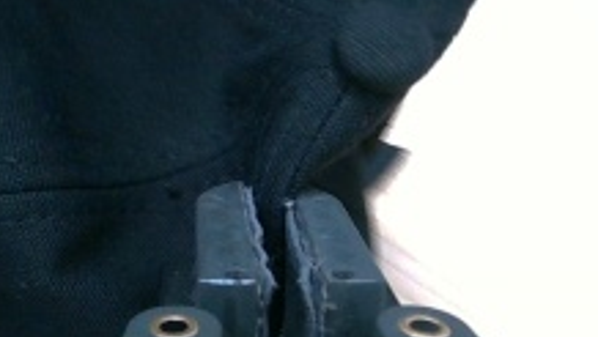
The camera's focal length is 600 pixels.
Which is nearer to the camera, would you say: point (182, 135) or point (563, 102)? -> Point (182, 135)
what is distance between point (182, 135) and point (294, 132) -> 1.1 inches
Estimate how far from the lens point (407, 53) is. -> 4.2 inches
